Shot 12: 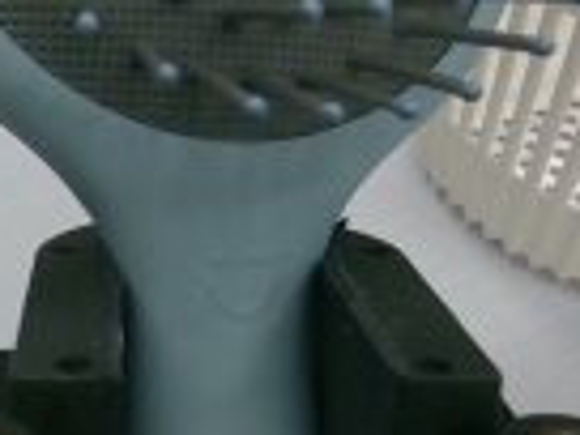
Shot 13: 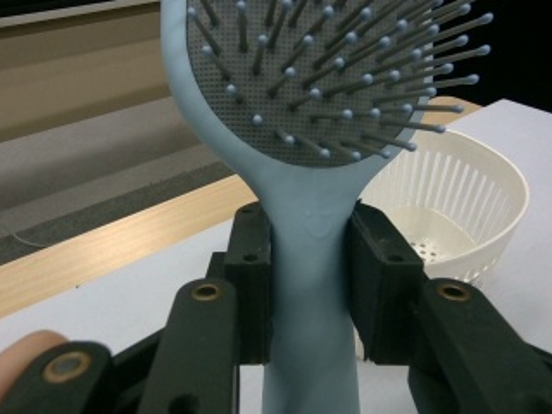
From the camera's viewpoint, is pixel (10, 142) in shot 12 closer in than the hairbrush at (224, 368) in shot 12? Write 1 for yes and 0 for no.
0
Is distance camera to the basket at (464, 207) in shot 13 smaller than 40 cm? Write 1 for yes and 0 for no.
1
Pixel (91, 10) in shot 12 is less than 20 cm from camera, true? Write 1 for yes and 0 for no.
1
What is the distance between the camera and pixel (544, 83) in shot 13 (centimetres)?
83.3
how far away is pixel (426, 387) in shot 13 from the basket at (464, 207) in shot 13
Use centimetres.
24.0
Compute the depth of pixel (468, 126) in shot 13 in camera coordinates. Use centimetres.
48.8
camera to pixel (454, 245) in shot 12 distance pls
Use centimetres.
27.4
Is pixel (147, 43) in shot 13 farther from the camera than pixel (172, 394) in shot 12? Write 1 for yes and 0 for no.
1
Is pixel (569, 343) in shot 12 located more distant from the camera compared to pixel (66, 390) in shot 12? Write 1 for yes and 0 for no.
1
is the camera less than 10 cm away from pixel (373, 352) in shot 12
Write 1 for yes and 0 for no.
1
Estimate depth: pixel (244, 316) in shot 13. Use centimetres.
7.9
